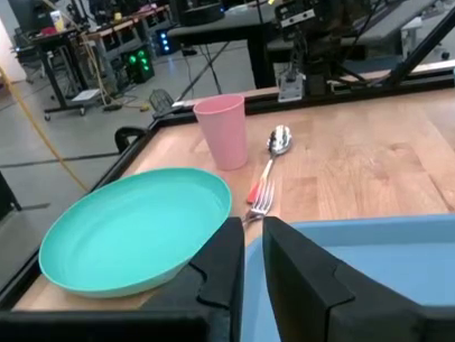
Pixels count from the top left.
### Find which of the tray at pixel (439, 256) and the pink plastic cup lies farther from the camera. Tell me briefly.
My answer is the pink plastic cup.

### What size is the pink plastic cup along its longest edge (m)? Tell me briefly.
Roughly 0.126 m.

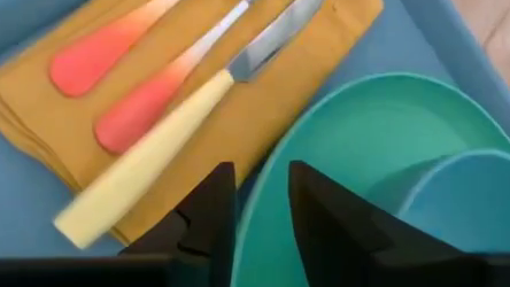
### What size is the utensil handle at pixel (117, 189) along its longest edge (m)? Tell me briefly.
Roughly 0.108 m.

